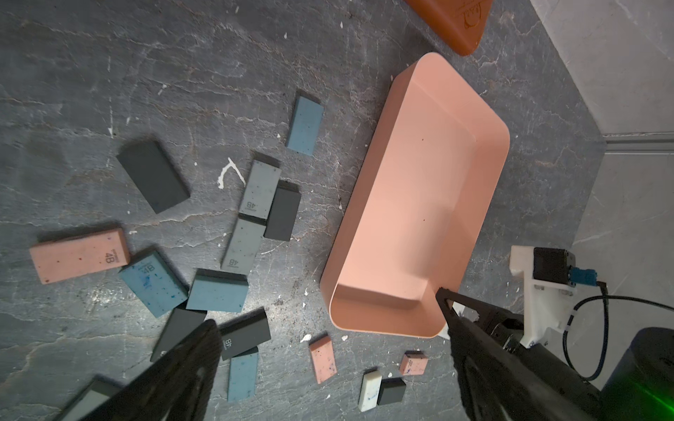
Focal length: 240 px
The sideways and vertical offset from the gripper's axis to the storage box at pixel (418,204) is 0.105 metres right and 0.049 metres down.
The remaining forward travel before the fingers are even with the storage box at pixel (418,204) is 0.203 metres.
